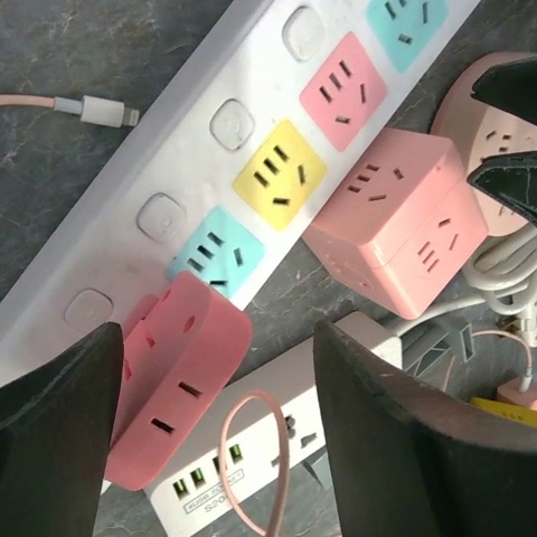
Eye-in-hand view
The white power strip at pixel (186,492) lies, in relation to the pink plug adapter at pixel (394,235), on the left side of it in the image.
The way the pink plug adapter must go, vertically in the frame, to land at the white power strip is down.
